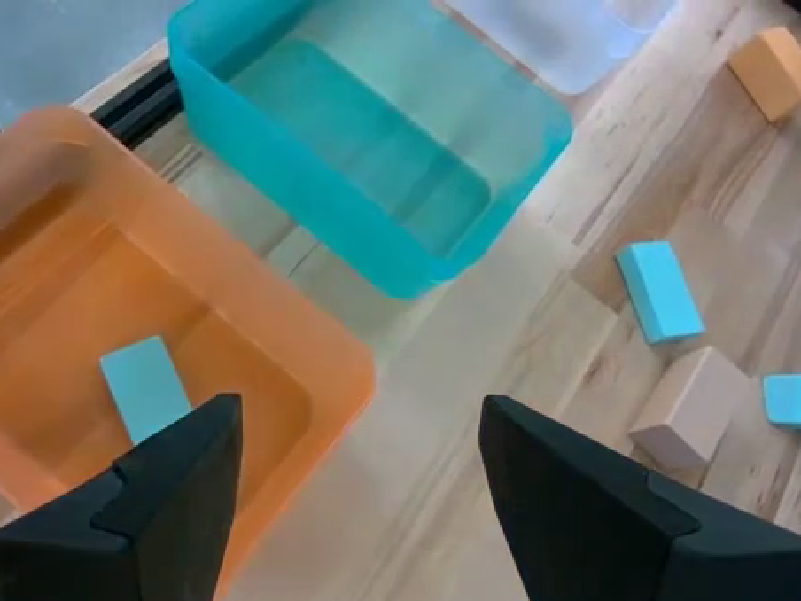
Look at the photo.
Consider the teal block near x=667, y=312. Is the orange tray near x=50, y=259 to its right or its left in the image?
Left.
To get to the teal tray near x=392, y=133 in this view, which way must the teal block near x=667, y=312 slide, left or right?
Left.
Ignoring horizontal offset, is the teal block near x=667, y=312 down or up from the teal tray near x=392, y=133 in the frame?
Down.
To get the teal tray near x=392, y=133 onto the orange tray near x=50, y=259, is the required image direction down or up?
Down.
